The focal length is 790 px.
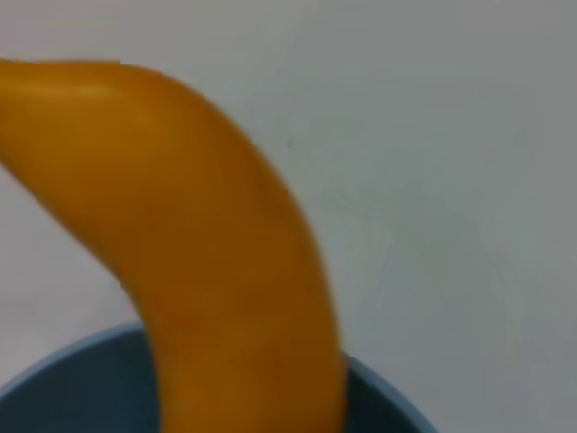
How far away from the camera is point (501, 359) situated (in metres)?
0.254

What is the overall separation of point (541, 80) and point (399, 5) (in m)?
0.080

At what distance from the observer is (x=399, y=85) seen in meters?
0.336

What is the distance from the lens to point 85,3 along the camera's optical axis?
417 mm

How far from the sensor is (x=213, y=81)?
0.361m

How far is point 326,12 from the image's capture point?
375 mm

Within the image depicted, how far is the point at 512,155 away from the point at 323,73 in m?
0.093

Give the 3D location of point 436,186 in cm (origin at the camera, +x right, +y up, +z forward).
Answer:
(5.6, 1.1, 30.0)

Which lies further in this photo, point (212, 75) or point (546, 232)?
point (212, 75)

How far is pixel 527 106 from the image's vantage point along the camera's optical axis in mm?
314

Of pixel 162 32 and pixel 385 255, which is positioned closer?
pixel 385 255

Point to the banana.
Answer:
(224, 276)

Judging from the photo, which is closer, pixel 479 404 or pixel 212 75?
pixel 479 404

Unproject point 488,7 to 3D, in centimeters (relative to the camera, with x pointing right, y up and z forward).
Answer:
(8.9, 9.3, 35.4)

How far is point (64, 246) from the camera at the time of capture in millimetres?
320

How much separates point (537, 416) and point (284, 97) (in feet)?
0.565

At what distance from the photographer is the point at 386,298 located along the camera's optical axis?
276 millimetres
